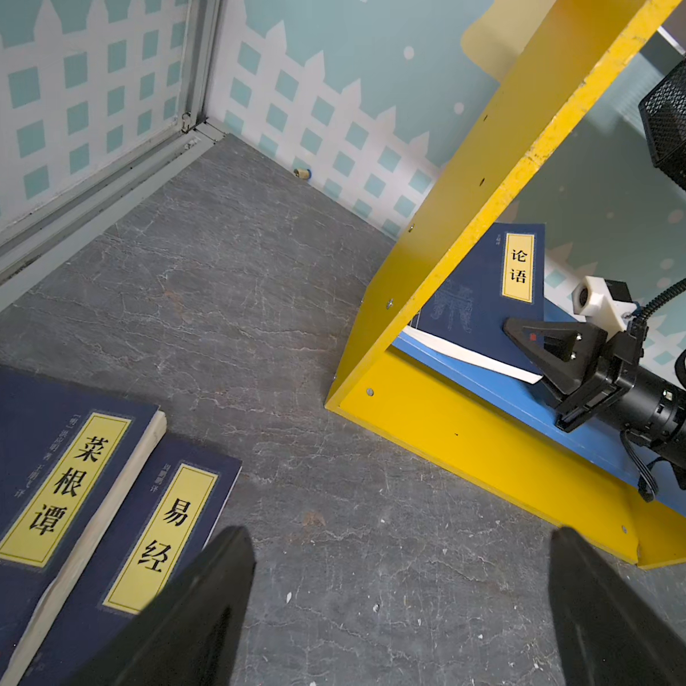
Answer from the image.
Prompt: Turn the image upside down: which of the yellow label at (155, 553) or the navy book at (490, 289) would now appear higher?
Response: the yellow label

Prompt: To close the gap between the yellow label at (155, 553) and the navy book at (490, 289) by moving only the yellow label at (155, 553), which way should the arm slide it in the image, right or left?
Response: right

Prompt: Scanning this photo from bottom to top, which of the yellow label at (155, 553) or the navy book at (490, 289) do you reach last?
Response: the navy book

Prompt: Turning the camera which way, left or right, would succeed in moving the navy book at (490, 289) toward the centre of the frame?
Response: right

